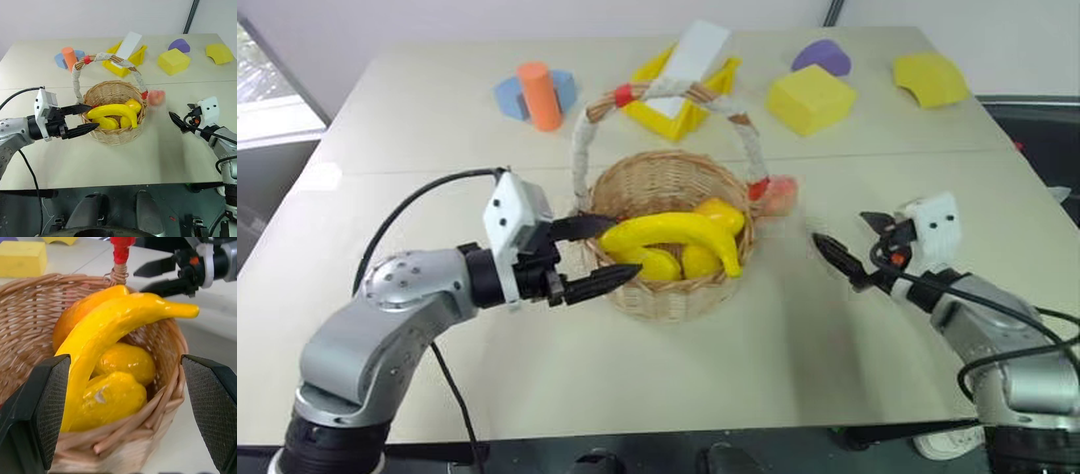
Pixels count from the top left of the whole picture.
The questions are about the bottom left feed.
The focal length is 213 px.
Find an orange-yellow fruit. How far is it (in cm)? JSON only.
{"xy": [83, 310], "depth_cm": 22.3}
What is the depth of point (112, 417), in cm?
16.0
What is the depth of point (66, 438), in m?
0.102
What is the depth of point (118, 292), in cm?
21.5
